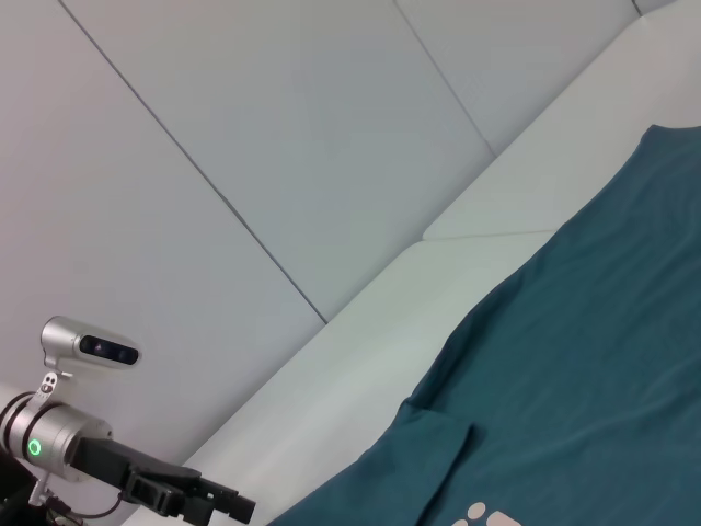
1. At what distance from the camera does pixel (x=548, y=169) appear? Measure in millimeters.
848 millimeters or so.
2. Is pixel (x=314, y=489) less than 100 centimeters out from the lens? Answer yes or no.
yes
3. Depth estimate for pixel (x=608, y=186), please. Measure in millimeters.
It's roughly 686 millimeters from the lens.
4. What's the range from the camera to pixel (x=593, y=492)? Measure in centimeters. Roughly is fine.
Its depth is about 38 centimeters.
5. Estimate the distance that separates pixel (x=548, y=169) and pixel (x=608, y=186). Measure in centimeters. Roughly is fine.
Roughly 17 centimeters in a straight line.
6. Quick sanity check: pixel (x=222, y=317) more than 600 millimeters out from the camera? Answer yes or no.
yes
